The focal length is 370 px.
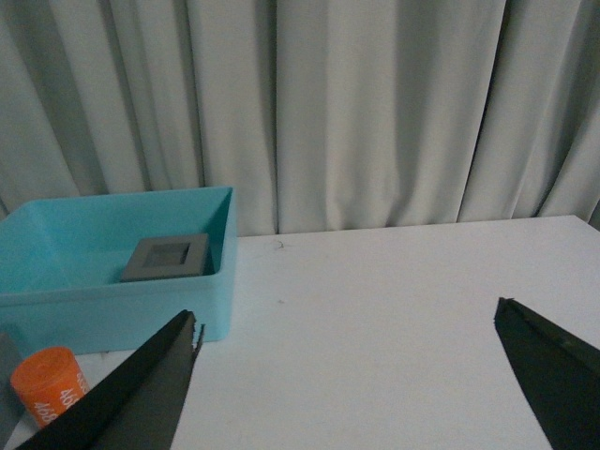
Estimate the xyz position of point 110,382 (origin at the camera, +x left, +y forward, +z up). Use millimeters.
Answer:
(37, 72, -30)

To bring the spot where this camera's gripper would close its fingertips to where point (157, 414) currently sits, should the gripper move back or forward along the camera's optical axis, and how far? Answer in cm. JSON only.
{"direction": "back", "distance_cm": 2.2}

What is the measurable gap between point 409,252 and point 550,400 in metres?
0.51

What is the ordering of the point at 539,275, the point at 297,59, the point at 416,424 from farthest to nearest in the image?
1. the point at 539,275
2. the point at 297,59
3. the point at 416,424

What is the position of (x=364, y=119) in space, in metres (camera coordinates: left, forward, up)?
(-0.095, 0.555, 0.164)

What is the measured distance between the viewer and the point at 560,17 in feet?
1.55

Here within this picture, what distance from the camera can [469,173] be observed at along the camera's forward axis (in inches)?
23.94

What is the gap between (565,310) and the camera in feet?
1.53

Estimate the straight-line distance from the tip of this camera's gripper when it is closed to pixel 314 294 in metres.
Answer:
0.41

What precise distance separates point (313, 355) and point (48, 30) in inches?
20.74

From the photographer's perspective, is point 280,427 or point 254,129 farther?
point 254,129

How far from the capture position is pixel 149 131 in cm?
53.3

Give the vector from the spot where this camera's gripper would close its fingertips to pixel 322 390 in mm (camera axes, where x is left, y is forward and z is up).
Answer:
(-15, 280, -142)

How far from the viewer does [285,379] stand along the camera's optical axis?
39.4 cm

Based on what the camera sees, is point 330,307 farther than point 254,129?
No

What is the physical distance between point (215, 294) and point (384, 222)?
0.36 meters

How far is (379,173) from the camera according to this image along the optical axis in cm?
60.2

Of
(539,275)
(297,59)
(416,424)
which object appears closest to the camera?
(416,424)

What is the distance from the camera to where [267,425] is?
350 millimetres

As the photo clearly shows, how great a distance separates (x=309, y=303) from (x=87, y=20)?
44.9cm

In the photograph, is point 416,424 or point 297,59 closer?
point 416,424

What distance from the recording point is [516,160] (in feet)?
1.91

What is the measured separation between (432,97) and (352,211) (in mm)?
219

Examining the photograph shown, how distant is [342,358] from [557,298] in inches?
11.90

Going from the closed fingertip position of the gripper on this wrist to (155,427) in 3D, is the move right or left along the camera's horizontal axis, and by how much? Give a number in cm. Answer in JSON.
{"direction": "left", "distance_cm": 3.8}

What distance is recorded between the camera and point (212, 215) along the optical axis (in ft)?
1.92

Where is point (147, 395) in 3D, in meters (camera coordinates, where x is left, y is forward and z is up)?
(0.030, 0.074, -0.033)
